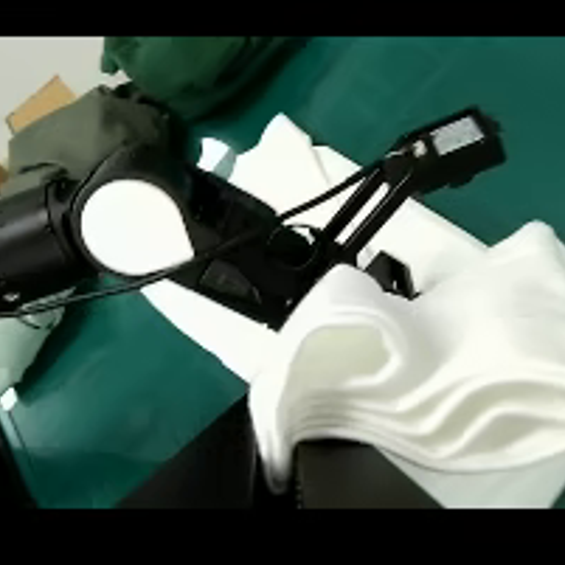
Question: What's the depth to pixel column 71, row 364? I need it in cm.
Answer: ~63.3 centimetres.

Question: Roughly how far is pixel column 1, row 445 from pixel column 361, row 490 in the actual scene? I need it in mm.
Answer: ~626 millimetres.

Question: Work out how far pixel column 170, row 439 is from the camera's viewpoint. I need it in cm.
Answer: ~54.0 centimetres.

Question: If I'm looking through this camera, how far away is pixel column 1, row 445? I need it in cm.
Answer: ~64.1 centimetres.

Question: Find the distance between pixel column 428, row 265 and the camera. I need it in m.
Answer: ~0.468 metres.

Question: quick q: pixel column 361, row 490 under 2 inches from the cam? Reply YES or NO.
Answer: NO.

